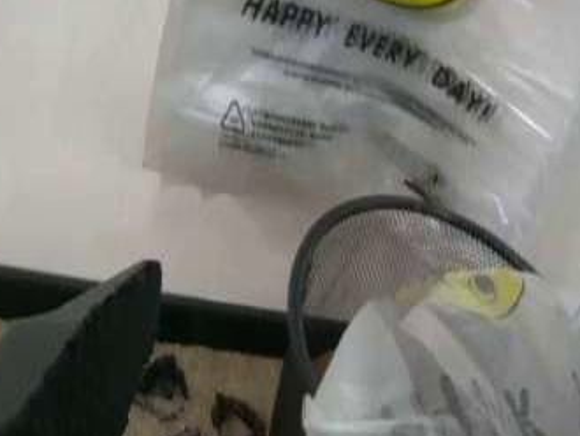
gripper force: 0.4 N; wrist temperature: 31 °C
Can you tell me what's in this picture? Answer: A printed plastic bag lies on a pale surface near a dark-rimmed mesh container with another plastic bag at it, with a dark gripper-like shape at the left and a black-edged area with a brown surface below.
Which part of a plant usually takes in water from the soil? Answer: The roots
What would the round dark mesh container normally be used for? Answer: It is normally used for holding rubbish or other small items.
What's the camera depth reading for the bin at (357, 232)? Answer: 41.9 centimeters.
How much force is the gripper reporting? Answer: The gripper is reporting a force of 0.4 N.
